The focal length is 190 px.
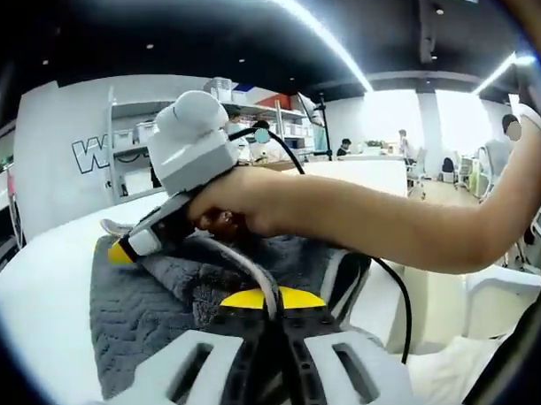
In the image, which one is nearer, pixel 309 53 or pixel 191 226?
pixel 191 226

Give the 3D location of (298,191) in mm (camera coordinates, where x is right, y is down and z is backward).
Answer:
(20, -8, -133)

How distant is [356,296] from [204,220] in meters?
0.139

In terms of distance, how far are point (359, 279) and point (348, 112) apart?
231.48 inches

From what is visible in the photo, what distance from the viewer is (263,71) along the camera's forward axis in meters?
3.220

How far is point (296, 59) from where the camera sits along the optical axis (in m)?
2.954

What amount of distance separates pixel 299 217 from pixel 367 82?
5399 mm

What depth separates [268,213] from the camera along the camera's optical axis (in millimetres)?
138

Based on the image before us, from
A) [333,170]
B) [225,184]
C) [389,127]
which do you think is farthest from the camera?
[389,127]

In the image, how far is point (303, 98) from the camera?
184.2cm

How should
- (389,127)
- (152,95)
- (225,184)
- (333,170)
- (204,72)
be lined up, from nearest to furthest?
1. (225,184)
2. (333,170)
3. (152,95)
4. (204,72)
5. (389,127)

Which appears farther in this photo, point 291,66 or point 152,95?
point 291,66

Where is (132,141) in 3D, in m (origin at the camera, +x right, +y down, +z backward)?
(-1.686, -0.750, -1.755)

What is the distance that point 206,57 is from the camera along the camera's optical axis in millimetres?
2284

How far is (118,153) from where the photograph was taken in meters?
1.651

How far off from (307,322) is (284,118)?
4.644 m

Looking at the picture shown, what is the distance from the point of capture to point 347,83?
4206 millimetres

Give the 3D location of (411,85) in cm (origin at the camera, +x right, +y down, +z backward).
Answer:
(397.6, -335.4, -339.2)

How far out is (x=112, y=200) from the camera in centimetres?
184.4

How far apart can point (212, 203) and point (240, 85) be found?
4.285 metres

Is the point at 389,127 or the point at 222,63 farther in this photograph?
the point at 389,127

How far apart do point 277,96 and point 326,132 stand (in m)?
3.046

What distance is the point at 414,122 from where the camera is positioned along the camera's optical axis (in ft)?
12.174
